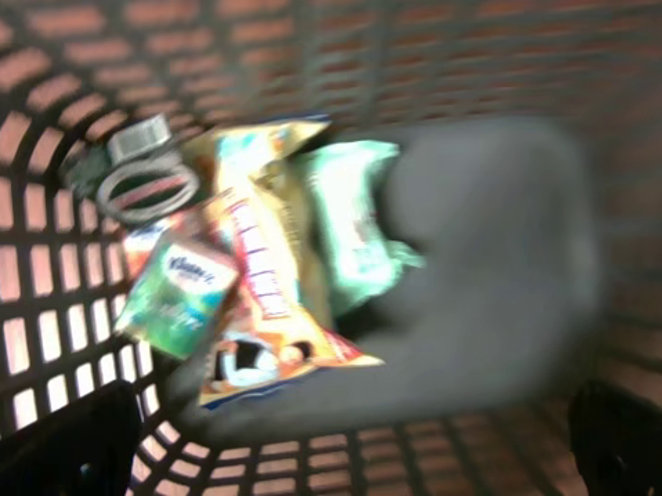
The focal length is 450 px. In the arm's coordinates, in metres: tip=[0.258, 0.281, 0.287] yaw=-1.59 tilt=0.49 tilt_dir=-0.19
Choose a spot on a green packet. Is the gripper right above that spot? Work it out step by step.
Green packet: pixel (342, 169)
Spot straight below the gripper: (319, 299)
Offset right in the image ≈ 0.016 m
Offset up in the image ≈ 0.100 m
Image right, in the arm's axes = (cos(yaw), sin(yaw)) = (cos(-1.59), sin(-1.59)) = (-0.019, -1.000)
Image up, in the arm's axes = (-sin(yaw), cos(yaw)) = (1.000, -0.019)
Move = offset right * image right + offset up * image up = 0.016 * (-0.019, -1.000) + 0.100 * (1.000, -0.019) = (0.100, -0.018) m
New position = tip + move = (0.258, 0.281) + (0.100, -0.018) = (0.358, 0.263) m
Distance to move = sqrt(0.100^2 + (-0.018)^2) = 0.102 m
Lined up (within 0.02 m)? 0.102 >= 0.02, so no
